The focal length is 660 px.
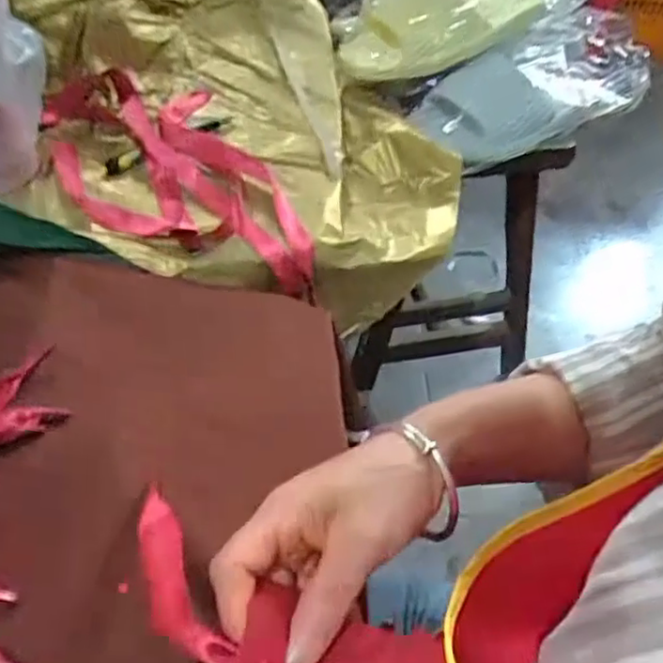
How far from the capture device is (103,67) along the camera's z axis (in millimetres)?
598

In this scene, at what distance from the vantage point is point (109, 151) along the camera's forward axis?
1.842 feet

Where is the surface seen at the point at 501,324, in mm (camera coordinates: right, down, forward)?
(261, -11, 1002)

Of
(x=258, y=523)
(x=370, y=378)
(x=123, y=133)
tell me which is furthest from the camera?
(x=370, y=378)

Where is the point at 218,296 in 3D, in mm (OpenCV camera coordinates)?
(-83, -26, 482)

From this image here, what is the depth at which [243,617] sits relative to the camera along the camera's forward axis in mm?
248

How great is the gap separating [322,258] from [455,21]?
333 mm

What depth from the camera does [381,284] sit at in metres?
0.596

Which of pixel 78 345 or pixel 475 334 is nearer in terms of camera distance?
pixel 78 345

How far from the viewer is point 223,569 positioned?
25.8 cm

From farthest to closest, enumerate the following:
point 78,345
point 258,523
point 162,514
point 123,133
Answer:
point 123,133 → point 78,345 → point 162,514 → point 258,523

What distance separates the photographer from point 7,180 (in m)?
0.490

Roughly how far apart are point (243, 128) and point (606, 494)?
0.470 metres

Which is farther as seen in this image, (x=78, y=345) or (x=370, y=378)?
(x=370, y=378)

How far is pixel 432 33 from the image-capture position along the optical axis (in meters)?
0.684

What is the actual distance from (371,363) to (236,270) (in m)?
0.514

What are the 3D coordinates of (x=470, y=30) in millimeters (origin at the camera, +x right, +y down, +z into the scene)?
(148, -323, 702)

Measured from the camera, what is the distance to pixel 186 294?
47.7cm

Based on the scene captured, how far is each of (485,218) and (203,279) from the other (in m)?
0.873

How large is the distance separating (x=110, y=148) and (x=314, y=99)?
21.3 centimetres

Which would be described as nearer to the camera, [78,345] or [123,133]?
[78,345]

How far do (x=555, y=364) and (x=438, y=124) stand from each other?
0.409m

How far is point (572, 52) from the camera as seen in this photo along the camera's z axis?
804mm
